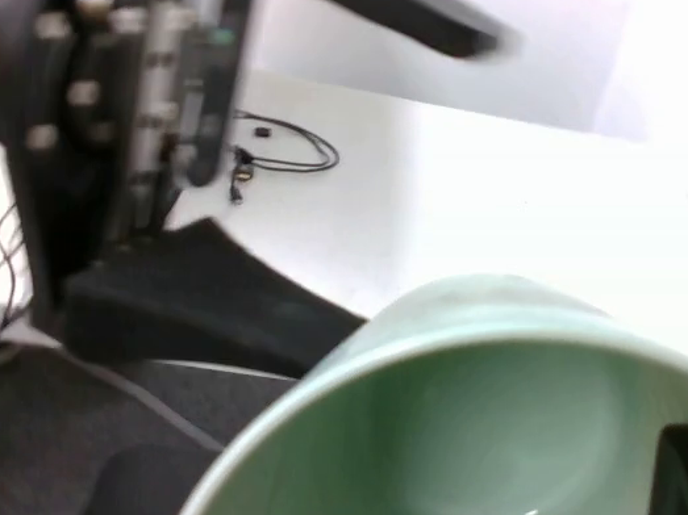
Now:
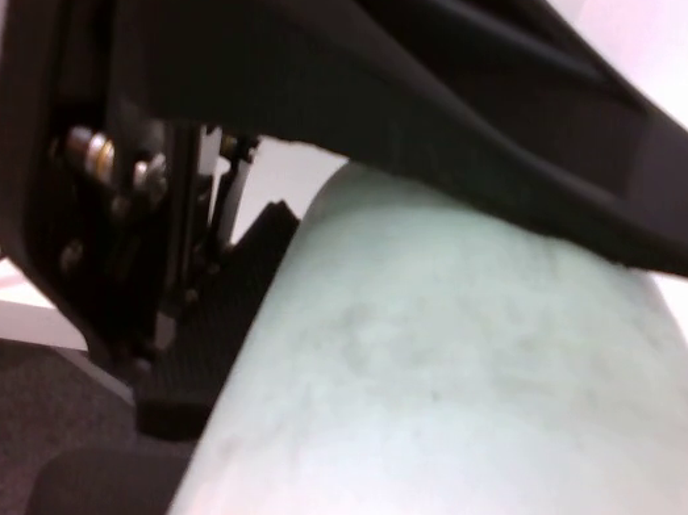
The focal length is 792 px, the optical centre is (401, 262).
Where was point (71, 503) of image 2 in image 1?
[129, 489]
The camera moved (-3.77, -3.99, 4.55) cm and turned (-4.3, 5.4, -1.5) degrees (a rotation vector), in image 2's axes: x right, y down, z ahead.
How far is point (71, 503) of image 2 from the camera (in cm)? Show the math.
In image 1: (129, 489)
Lens distortion: small
With the camera's turn undone = (129, 489) rotated by (4.3, -5.4, 1.5) degrees = (43, 425)
Shift in y = 425 - 503 = -78 px
Pixels from centre = 425 - 262 = 163 px
Depth = (focal length * move down - pixels from centre * move ahead) / shift = (792 * (-3.99) - 163 * 4.55) / (-78) = (-3160.08 - 741.65) / (-78) = -3901.73 / (-78) = 50.0 cm
